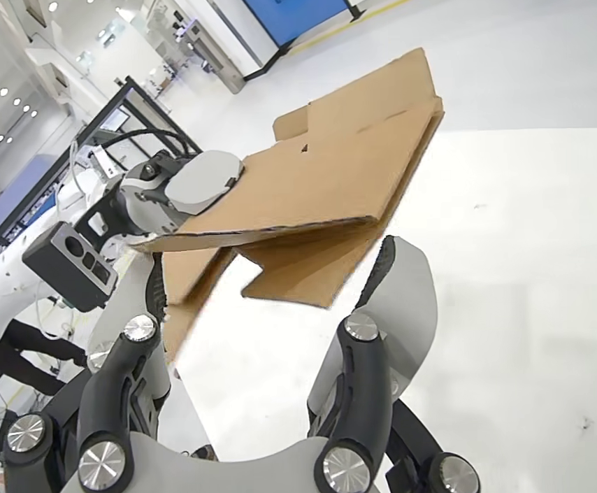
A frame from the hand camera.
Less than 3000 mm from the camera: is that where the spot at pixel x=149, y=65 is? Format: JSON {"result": false}
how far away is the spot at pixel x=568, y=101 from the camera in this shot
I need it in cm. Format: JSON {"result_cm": 131.8}
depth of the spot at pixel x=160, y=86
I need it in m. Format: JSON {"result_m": 5.154}
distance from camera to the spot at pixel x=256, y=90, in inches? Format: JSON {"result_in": 165.6}
